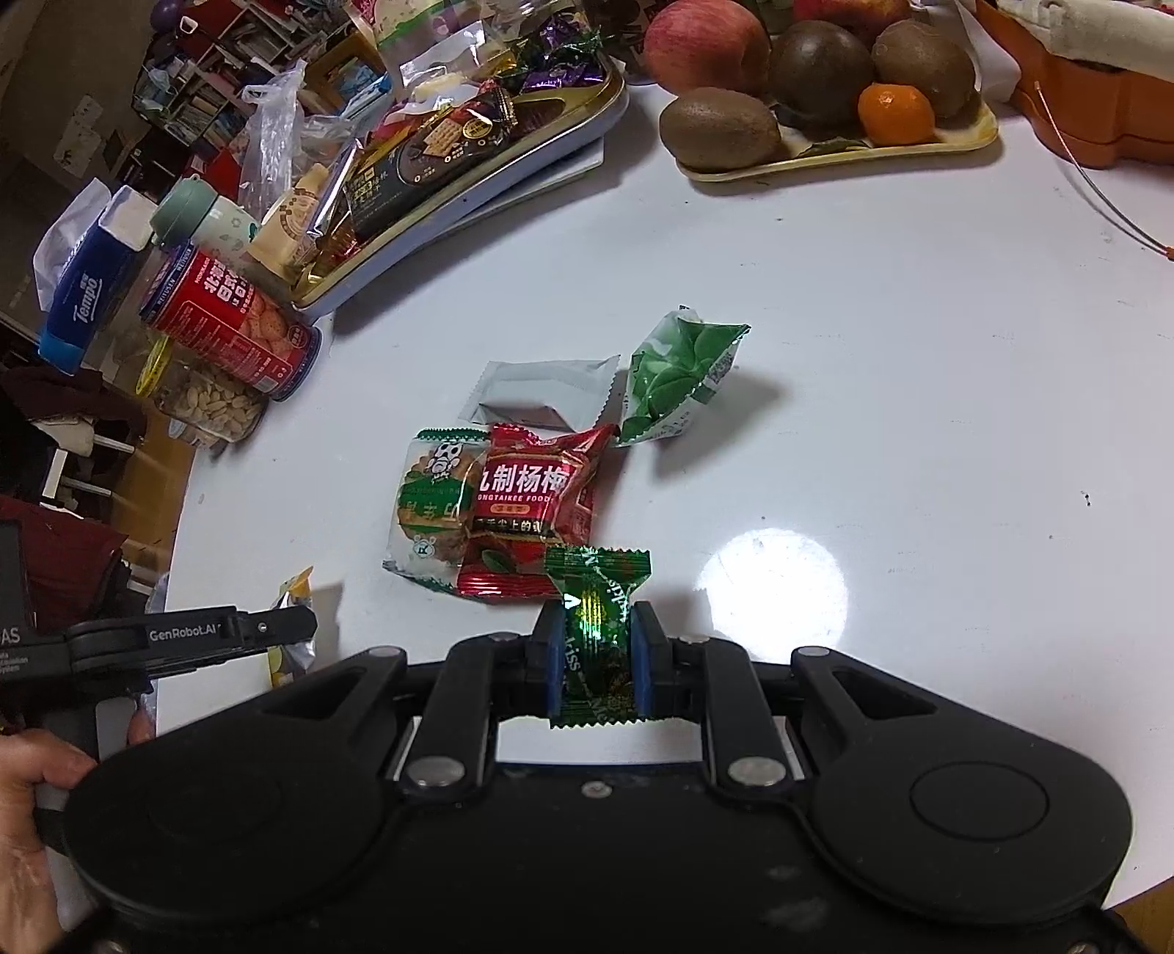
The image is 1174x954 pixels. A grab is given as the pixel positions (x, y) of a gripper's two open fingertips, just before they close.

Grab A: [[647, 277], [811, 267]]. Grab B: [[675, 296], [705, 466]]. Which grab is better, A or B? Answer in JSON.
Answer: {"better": "B", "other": "misses"}

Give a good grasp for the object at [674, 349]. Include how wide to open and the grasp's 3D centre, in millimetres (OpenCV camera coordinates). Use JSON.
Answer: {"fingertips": [[638, 340], [743, 437]], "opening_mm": 72, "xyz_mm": [36, -40, 222]}

